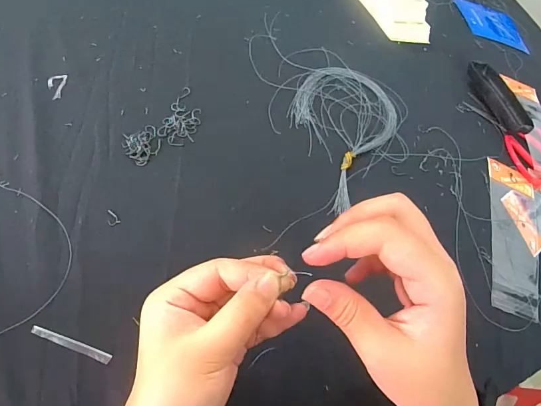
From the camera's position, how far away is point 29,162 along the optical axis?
35.3 cm

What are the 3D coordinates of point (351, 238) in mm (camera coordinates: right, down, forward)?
(42, 17, 208)

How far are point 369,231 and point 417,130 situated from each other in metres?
0.277

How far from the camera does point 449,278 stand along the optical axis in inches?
7.90

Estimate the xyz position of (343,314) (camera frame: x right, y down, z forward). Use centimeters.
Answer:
(4.1, 5.7, 20.9)

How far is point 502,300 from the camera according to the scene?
360mm

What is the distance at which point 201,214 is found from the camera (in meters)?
0.351

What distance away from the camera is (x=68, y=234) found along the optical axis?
0.324m

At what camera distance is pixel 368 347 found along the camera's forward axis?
0.206 meters

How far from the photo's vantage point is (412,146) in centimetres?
42.4

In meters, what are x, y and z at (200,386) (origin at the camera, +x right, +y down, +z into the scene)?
(-0.034, 0.097, 0.199)

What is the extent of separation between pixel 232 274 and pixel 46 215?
0.207 metres

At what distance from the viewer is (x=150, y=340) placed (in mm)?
217

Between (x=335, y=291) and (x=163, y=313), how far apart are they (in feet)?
0.320

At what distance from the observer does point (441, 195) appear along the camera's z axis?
401 millimetres
